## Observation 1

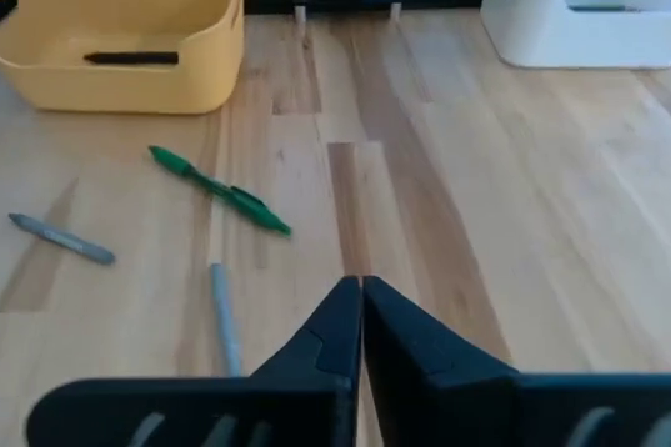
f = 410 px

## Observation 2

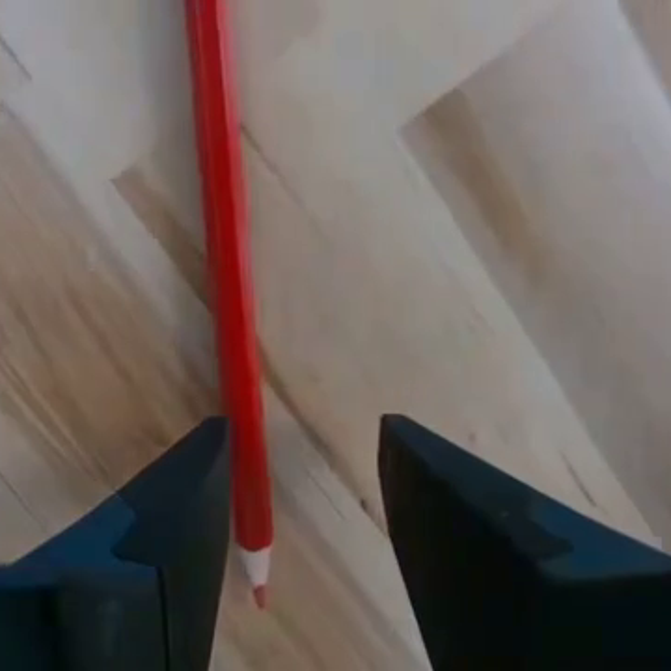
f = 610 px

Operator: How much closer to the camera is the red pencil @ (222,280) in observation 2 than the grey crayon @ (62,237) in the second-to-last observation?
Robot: 6.1 inches.
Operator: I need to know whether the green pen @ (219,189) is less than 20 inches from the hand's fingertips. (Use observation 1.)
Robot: Yes.
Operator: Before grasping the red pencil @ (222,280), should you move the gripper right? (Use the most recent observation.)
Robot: No.
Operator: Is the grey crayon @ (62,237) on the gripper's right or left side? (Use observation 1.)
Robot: Left.
